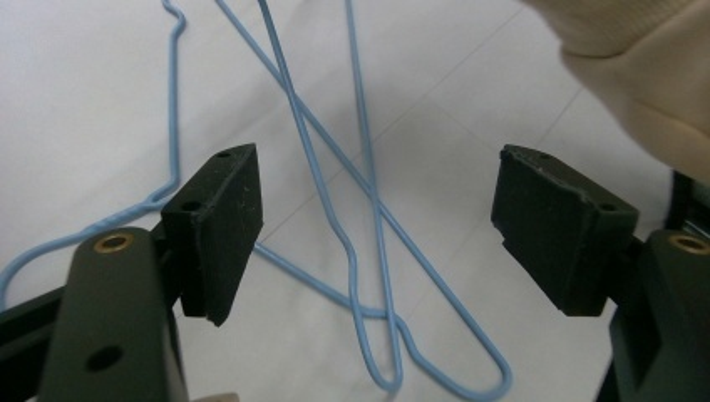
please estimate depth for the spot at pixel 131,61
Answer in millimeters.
255 mm

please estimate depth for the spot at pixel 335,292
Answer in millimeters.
206 mm

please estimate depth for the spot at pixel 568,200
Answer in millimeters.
84 mm

